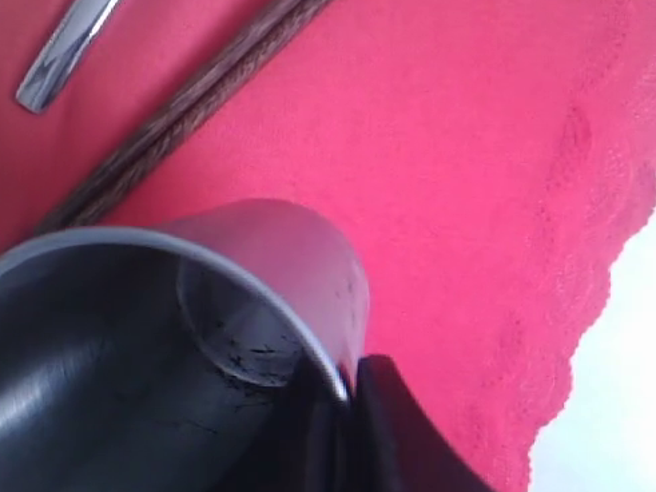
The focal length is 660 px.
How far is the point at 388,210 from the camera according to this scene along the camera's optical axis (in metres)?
0.224

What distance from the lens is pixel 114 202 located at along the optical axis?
0.711ft

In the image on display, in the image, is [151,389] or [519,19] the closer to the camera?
[151,389]

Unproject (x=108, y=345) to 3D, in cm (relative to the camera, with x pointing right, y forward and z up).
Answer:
(-4.9, 14.9, -2.2)

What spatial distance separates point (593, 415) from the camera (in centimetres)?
24.1

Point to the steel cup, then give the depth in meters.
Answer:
(130, 380), 0.152 meters

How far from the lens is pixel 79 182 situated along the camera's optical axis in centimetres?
21.7

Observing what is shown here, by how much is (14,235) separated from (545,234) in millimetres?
179

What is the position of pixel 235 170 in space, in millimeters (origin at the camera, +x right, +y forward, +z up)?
(-31, 219, 25)

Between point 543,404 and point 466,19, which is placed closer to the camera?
point 466,19

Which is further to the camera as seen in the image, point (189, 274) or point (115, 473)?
point (189, 274)

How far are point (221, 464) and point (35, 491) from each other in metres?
0.042

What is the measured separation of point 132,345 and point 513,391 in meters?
0.141

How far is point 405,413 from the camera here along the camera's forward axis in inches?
3.74

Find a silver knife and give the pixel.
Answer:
(90, 14)

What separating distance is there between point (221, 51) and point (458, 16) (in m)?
0.078

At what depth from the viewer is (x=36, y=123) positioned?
0.214 meters

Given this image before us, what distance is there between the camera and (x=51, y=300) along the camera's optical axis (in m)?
0.128

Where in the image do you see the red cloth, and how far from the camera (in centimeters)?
(517, 129), 22.1 centimeters

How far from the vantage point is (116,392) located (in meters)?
0.147
